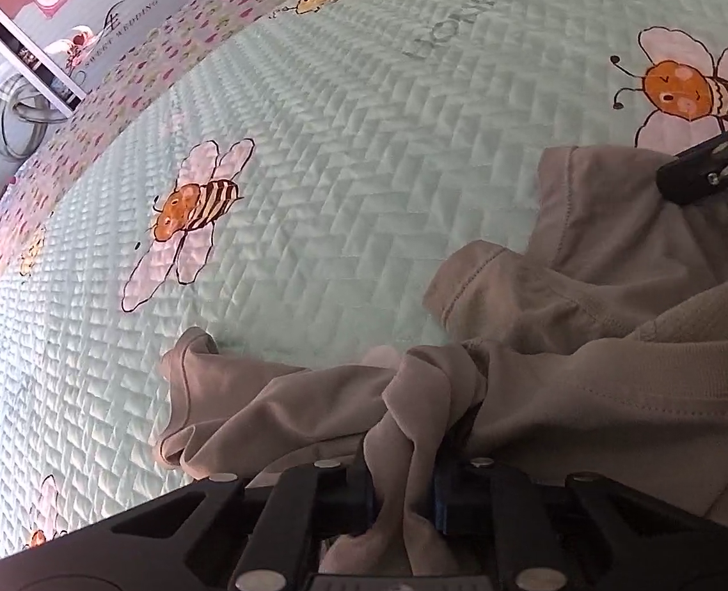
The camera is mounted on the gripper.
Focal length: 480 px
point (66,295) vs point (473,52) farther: point (66,295)
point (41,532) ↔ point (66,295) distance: 10.4 in
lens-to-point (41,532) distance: 11.8 in
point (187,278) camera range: 13.3 in
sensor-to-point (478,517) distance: 3.4 in
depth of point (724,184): 5.4 in
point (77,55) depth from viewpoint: 67.7 in
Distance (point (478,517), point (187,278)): 11.8 in
